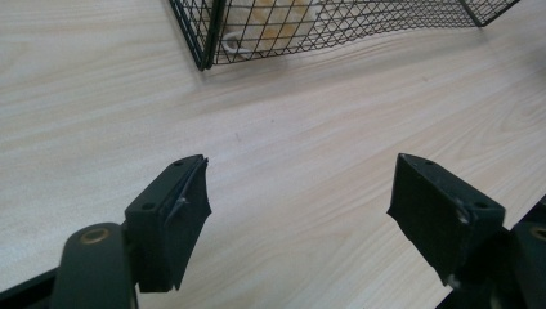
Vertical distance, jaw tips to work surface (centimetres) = 6.5
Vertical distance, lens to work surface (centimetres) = 16.4
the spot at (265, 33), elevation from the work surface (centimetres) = 3.0
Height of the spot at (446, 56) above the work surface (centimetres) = 0.0
